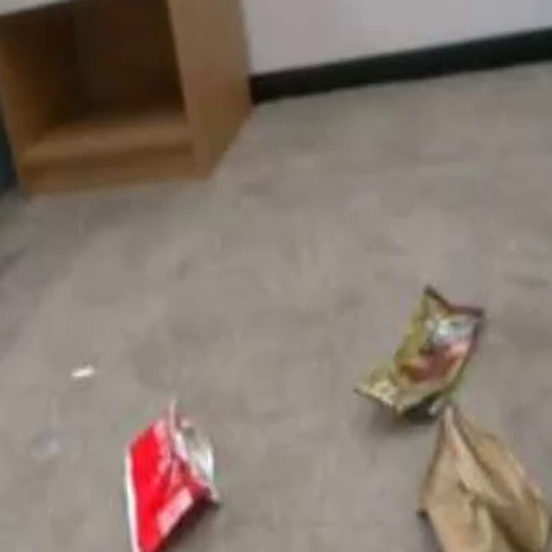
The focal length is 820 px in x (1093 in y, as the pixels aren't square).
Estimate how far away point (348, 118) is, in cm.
156.8
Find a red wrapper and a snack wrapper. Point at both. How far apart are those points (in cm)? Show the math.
Red wrapper: at (170, 485), depth: about 81.4 cm
Snack wrapper: at (421, 376), depth: about 89.2 cm
Difference in the image plane: about 28.0 cm
Depth difference = 89.2 - 81.4 = 7.8 cm
Straight-line distance = sqrt(difference in the image plane^2 + depth difference^2) = sqrt(28.0^2 + 7.8^2) = 29.1 cm
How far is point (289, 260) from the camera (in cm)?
119.4
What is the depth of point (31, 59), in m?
1.67
